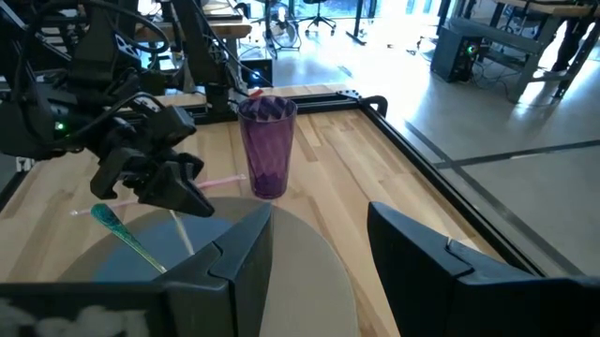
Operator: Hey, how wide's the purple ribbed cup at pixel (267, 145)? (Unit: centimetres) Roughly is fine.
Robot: 7
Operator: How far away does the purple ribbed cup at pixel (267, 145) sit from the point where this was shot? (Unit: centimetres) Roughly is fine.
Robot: 45
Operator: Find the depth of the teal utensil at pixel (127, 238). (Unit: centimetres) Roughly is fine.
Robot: 36
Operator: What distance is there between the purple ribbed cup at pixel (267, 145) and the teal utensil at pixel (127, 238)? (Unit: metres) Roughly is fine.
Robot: 0.22
